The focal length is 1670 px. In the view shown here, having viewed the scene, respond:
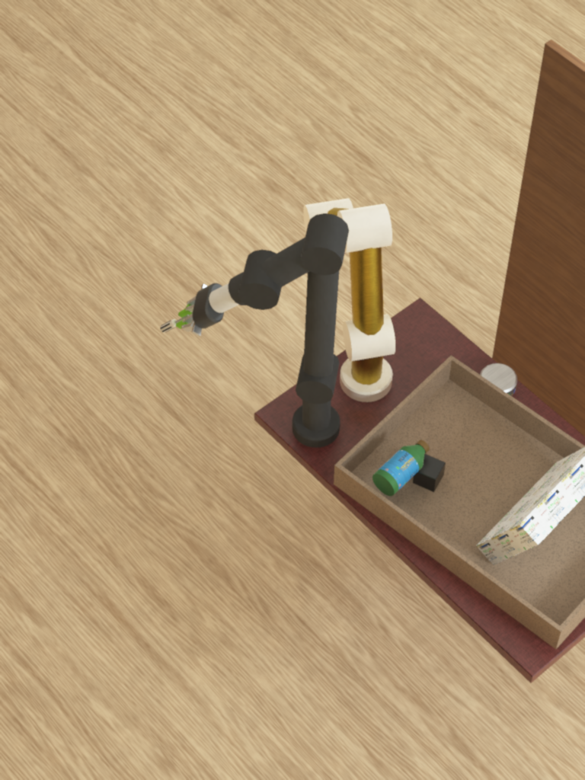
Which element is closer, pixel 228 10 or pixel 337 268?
pixel 337 268

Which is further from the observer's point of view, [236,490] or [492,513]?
[236,490]

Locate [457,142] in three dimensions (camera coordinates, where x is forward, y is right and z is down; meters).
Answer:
(5.240, 0.516, -0.776)

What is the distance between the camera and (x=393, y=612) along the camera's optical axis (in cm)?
424.9

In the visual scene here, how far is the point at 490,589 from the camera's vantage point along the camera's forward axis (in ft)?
11.306

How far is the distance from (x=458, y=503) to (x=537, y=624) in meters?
0.346

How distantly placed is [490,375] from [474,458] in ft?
0.697

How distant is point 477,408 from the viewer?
3.767 m

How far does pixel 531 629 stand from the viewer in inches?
135.18

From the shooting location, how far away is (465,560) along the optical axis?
345.0 centimetres

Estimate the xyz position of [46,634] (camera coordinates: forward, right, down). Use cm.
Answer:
(420.6, -61.7, 61.3)

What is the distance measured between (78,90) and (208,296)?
85.41 inches

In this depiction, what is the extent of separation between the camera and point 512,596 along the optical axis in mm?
3403

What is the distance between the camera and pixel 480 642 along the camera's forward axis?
4200 millimetres

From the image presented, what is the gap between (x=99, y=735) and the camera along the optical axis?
4044 mm

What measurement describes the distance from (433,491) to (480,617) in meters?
0.316
